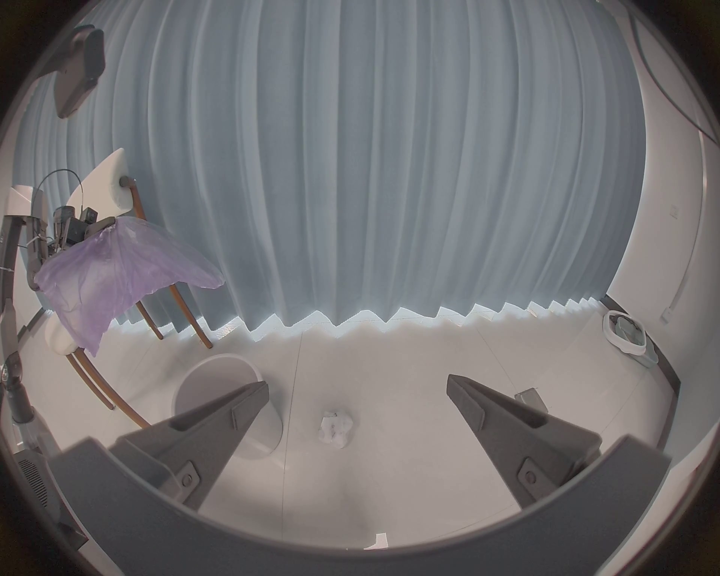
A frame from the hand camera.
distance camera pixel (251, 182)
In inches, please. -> 19
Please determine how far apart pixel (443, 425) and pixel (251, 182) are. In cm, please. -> 89
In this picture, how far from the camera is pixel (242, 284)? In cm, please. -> 64
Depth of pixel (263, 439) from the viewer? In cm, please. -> 36
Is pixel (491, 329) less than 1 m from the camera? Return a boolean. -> True
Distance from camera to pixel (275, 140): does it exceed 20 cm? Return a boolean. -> True
